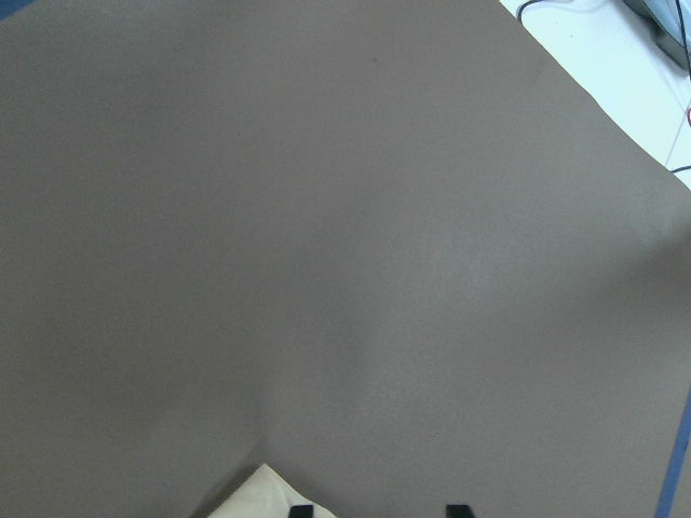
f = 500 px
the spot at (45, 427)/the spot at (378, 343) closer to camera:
the spot at (45, 427)
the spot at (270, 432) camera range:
198 mm
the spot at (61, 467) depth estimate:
168 mm
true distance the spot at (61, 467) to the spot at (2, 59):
155 mm
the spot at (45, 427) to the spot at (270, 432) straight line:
78 mm
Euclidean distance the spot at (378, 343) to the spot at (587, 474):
133 mm
